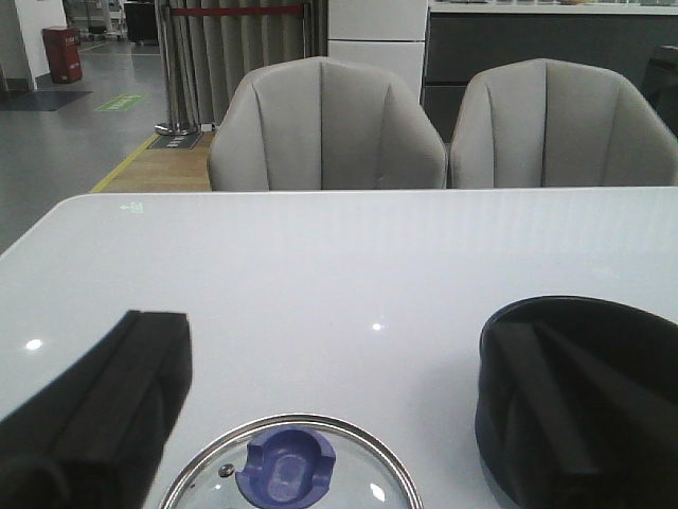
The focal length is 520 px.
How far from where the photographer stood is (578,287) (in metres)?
0.61

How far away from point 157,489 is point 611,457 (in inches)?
14.40

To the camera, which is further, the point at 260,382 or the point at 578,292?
the point at 578,292

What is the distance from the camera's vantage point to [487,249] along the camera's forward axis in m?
0.70

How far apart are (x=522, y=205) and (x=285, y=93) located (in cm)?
56.3

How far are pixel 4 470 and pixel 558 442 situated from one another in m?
0.07

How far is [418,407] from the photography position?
1.415 feet

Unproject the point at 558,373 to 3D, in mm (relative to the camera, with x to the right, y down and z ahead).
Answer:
(38, 24, 90)

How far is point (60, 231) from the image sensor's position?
71.3 cm

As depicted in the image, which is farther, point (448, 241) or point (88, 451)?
point (448, 241)

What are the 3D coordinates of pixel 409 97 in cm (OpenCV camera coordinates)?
(15.1, -29.1, 113.1)

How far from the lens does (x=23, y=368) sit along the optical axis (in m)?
0.47

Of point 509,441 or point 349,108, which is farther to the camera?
point 349,108

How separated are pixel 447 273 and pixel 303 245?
194 millimetres

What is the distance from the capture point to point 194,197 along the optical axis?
83.8cm

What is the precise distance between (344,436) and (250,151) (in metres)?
0.78

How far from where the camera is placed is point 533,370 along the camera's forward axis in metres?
0.09

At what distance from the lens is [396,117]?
1111 mm

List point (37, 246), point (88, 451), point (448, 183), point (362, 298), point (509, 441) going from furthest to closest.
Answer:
point (448, 183) → point (37, 246) → point (362, 298) → point (509, 441) → point (88, 451)

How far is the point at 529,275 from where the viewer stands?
0.64 meters

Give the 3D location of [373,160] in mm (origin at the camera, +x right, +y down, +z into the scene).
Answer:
(74, -156, 1149)

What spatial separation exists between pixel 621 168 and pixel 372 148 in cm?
54.2

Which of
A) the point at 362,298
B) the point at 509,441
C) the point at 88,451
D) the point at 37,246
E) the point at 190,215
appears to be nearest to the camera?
the point at 88,451
